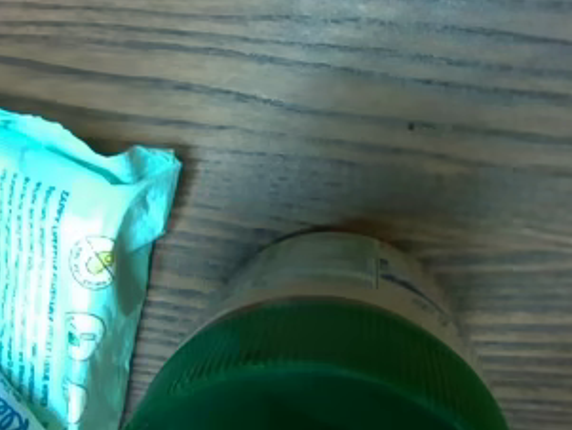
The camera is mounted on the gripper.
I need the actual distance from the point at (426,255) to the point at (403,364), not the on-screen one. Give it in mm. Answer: About 78mm, straight-line.
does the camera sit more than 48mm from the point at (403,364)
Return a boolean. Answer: True
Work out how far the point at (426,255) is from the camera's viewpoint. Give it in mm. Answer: 159mm, roughly.
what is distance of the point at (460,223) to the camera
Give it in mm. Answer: I'd estimate 156mm.
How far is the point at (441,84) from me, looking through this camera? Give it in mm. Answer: Maybe 151mm.
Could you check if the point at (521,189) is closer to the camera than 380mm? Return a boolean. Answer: True
